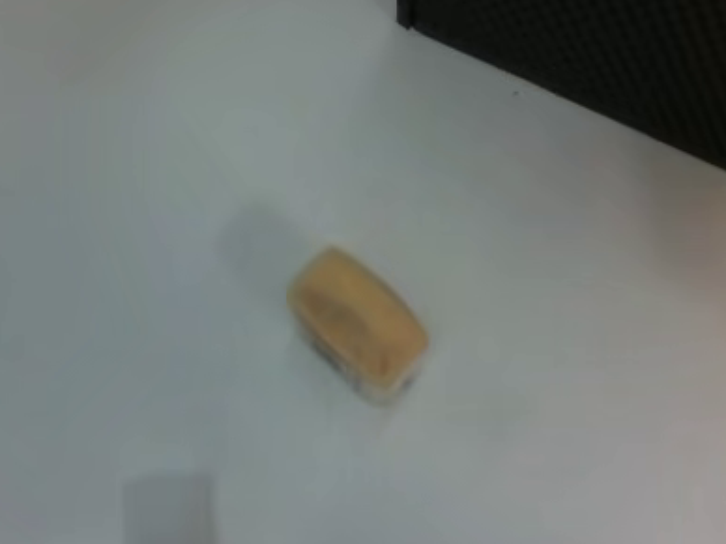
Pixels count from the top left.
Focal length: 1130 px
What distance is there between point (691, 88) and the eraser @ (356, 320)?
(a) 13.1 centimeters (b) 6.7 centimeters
(b) 6.7 centimeters

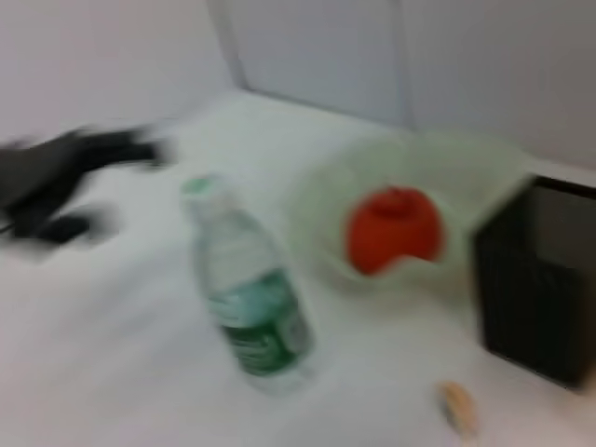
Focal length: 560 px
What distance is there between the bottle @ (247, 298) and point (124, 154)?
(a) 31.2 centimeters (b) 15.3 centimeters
(b) 15.3 centimeters

